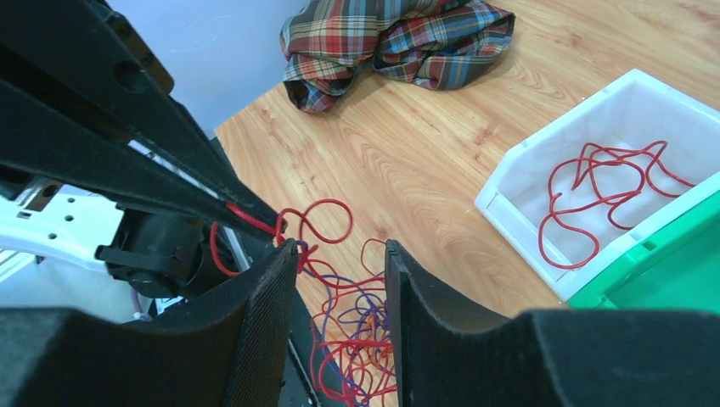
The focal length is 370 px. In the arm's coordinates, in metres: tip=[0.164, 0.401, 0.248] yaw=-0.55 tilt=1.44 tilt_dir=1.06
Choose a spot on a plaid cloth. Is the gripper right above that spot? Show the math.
Plaid cloth: at (430, 42)
Where the gripper would land: (425, 352)
Gap right in the picture ~ 0.051 m
Gap up in the picture ~ 0.357 m
Picture right, in the arm's axes = (cos(yaw), sin(yaw)) = (cos(-0.55), sin(-0.55)) = (0.853, -0.523)
Picture up, in the arm's axes = (-sin(yaw), cos(yaw)) = (0.523, 0.853)
Move = gap right * picture right + gap up * picture up = 0.051 * (0.853, -0.523) + 0.357 * (0.523, 0.853) = (0.230, 0.278) m
Target = tip + move = (0.164, 0.401) + (0.230, 0.278) = (0.394, 0.679) m
Length of the move = sqrt(0.230**2 + 0.278**2) = 0.361 m
Lined up (within 0.02 m)? 0.361 >= 0.02, so no
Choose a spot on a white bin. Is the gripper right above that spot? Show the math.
White bin: at (638, 112)
Where the gripper would land: (425, 352)
Gap right in the picture ~ 0.224 m
Gap up in the picture ~ 0.187 m
Picture right, in the arm's axes = (cos(yaw), sin(yaw)) = (cos(-0.55), sin(-0.55)) = (0.853, -0.523)
Picture up, in the arm's axes = (-sin(yaw), cos(yaw)) = (0.523, 0.853)
Move = gap right * picture right + gap up * picture up = 0.224 * (0.853, -0.523) + 0.187 * (0.523, 0.853) = (0.289, 0.042) m
Target = tip + move = (0.164, 0.401) + (0.289, 0.042) = (0.453, 0.443) m
Length of the move = sqrt(0.289**2 + 0.042**2) = 0.292 m
Lined up (within 0.02 m)? 0.292 >= 0.02, so no
